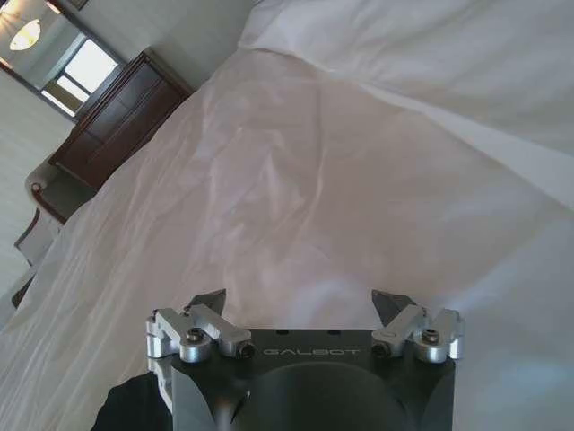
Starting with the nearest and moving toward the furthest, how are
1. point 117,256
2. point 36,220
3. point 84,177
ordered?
point 117,256 < point 84,177 < point 36,220

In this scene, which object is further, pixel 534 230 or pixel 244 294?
pixel 244 294

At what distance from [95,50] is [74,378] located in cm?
307.0

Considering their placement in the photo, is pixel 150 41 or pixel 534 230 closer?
pixel 534 230

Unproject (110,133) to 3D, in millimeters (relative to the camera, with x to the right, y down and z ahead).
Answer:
(-1338, -658, 2714)

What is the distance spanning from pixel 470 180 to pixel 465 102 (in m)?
0.05

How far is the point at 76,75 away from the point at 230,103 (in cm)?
281.1

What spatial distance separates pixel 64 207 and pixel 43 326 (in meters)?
2.35

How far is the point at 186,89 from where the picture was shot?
277.9 cm

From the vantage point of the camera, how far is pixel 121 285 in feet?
1.79

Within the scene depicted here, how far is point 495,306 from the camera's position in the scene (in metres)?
0.17

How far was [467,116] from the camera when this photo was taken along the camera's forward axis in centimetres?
20.6

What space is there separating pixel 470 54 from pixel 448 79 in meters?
0.02

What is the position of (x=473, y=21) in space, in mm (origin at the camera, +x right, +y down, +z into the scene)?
(121, -126, 223)

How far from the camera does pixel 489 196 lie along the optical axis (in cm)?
21.3

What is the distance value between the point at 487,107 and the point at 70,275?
3.004 ft

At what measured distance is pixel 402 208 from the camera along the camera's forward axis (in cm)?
24.9

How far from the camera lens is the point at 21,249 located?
3339mm

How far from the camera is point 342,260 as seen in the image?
253 millimetres

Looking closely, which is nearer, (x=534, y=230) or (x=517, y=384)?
(x=517, y=384)

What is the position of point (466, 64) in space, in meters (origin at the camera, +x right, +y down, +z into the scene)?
(0.116, -0.097, 0.219)

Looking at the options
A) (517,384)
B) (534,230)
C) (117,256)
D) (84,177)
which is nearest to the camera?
(517,384)

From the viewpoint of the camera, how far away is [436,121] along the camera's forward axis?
0.29 m
